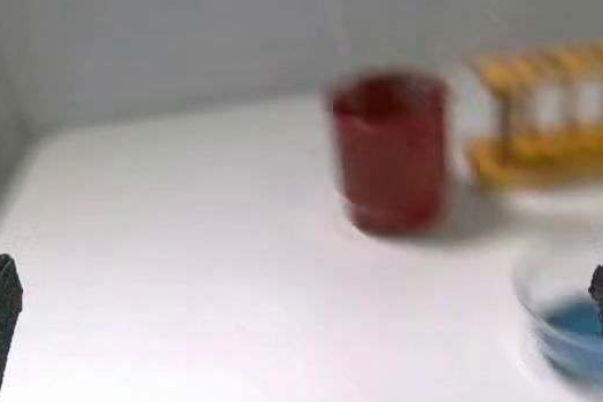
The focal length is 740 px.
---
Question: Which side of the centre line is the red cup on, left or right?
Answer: right

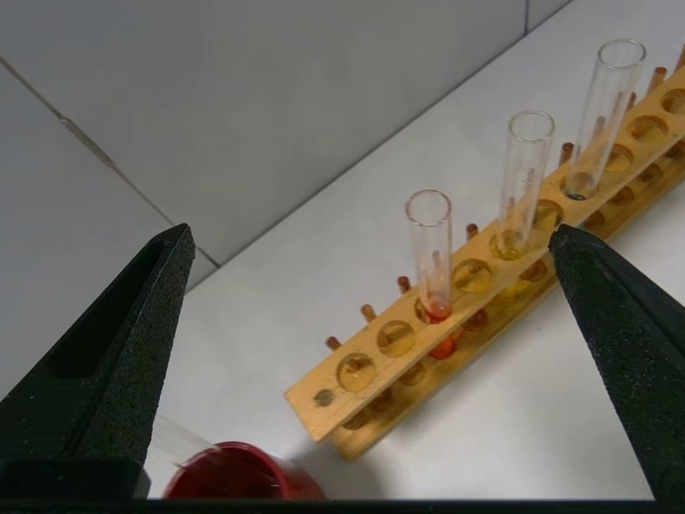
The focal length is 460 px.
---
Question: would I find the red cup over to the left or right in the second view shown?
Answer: left

